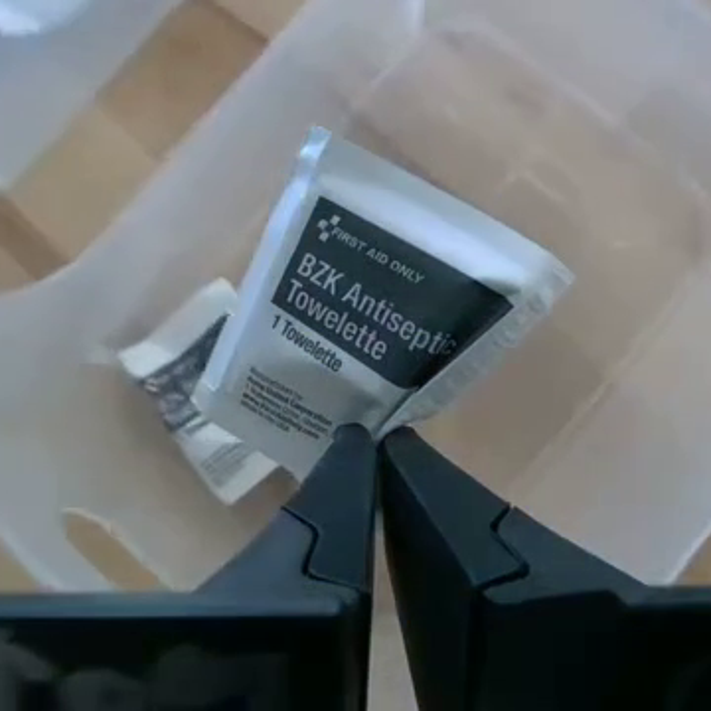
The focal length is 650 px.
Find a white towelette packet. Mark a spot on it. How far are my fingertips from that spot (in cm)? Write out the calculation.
Where the fingertips would meet: at (390, 462), depth ≈ 10.9 cm
White towelette packet: at (380, 315), depth ≈ 10.5 cm
Forward = object depth - fingertip depth = 10.5 - 10.9 = -0.4 cm
Right of the fingertips ≈ -0.2 cm
Down from the fingertips ≈ -2.5 cm
Straight-line distance = √(forward² + right² + down²) = √((-0.4)² + (-0.2)² + (-2.5)²) = 2.5 cm
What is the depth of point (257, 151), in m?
0.21
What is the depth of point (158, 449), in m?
0.20
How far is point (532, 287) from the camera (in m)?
0.10
